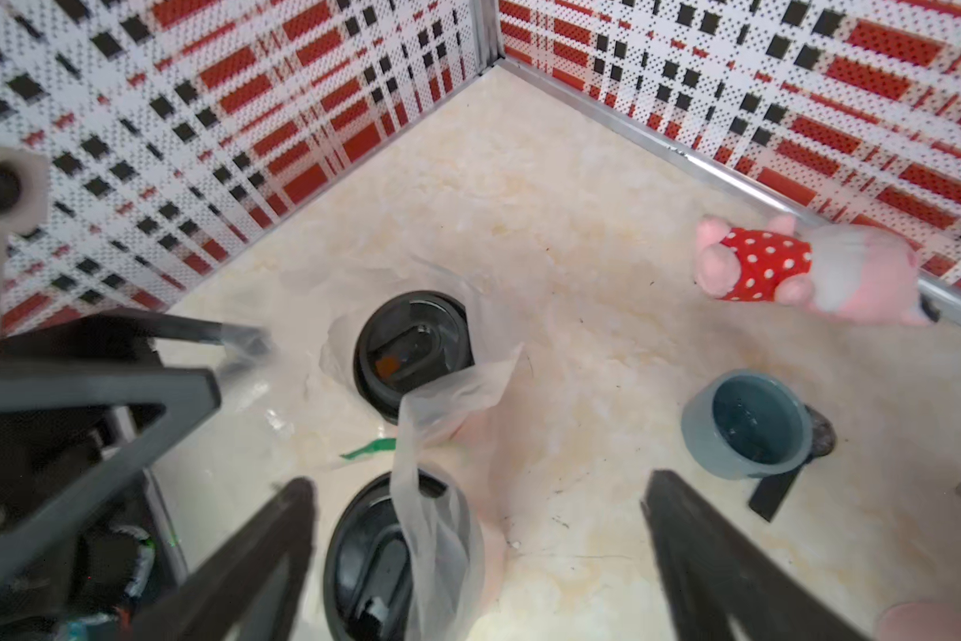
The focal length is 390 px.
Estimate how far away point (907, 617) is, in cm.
30.0
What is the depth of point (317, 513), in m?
0.38
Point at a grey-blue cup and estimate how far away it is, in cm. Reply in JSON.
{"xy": [745, 420], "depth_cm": 36.3}
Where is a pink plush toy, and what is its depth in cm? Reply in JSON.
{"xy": [849, 272], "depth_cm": 35.2}
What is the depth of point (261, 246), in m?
0.55
